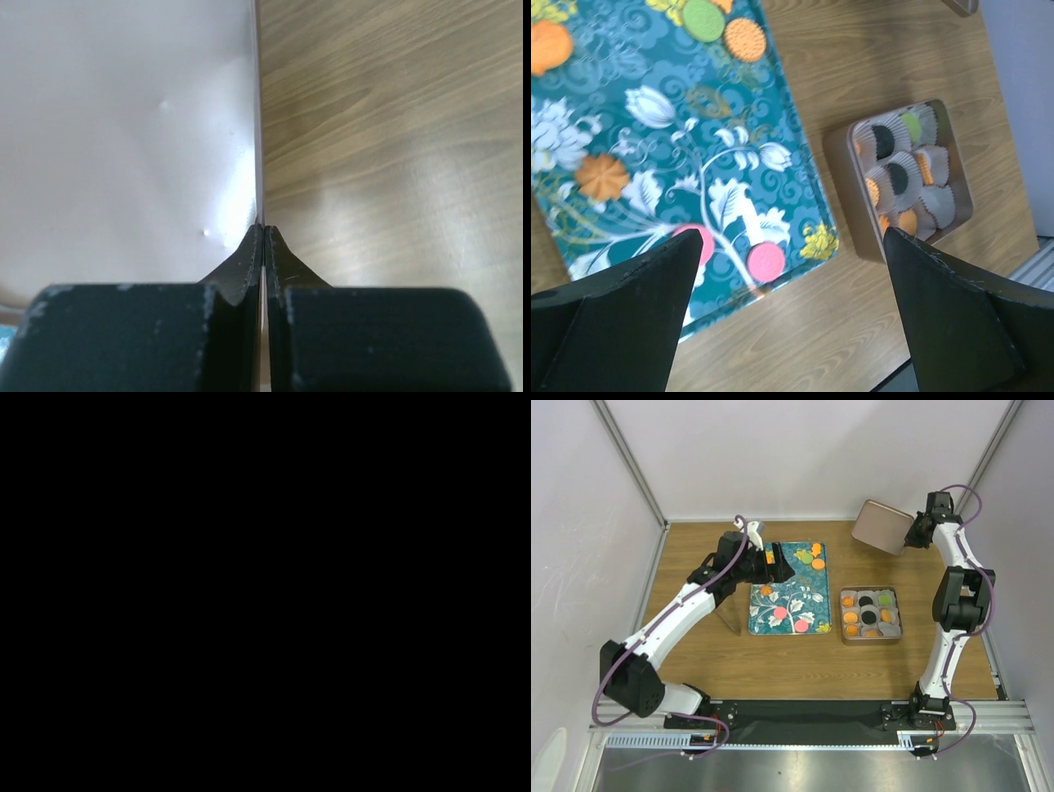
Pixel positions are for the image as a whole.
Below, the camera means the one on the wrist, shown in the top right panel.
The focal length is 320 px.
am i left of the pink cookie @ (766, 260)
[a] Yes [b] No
[b]
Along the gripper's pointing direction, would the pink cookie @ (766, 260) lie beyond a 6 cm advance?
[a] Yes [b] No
[a]
